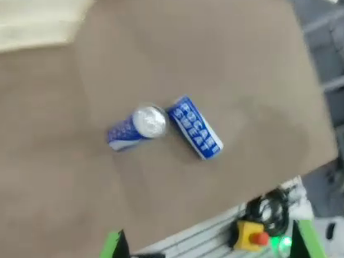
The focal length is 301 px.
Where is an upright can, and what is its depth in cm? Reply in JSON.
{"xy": [138, 125], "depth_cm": 41.9}
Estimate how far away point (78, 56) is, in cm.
51.5
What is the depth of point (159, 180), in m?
0.570
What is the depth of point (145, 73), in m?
0.590
